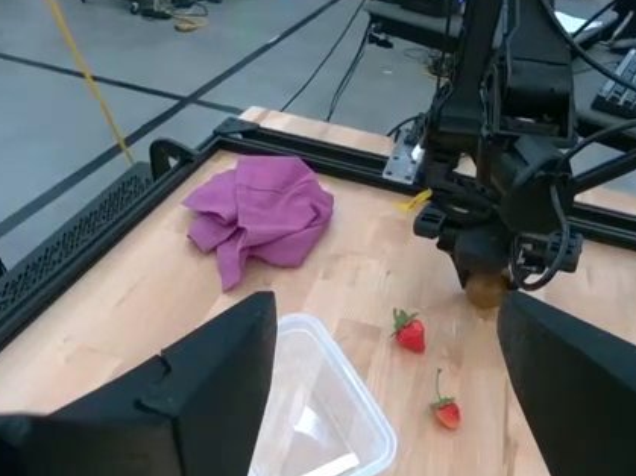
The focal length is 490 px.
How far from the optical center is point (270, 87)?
3213 mm

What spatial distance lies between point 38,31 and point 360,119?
8.225 ft

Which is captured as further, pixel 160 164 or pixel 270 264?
pixel 160 164

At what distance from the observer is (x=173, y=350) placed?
0.254ft

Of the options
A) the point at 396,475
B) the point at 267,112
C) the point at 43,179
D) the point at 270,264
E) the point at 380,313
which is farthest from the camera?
the point at 43,179

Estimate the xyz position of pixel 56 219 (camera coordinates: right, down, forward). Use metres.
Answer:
(-1.027, -0.075, 1.993)

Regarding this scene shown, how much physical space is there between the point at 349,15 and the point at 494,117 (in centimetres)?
472.3

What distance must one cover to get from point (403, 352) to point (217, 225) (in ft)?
0.938

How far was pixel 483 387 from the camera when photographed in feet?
1.636

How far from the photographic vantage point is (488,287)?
571 millimetres

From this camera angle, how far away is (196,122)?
2759mm

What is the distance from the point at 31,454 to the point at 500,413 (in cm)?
50.8

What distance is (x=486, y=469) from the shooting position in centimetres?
43.0

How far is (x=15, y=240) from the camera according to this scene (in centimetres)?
187.9

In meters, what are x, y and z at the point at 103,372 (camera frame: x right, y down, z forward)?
(-0.205, 0.129, 0.484)

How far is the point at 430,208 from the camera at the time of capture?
576mm

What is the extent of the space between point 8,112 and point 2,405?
8.800ft

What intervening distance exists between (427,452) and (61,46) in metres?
3.824

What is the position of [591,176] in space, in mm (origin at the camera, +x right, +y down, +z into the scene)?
(388, -87, 670)

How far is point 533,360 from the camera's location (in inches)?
3.48

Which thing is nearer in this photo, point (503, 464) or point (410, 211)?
point (503, 464)

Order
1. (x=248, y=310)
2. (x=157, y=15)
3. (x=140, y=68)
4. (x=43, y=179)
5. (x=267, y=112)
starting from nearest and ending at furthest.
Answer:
(x=248, y=310)
(x=267, y=112)
(x=43, y=179)
(x=140, y=68)
(x=157, y=15)

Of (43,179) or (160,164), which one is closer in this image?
(160,164)
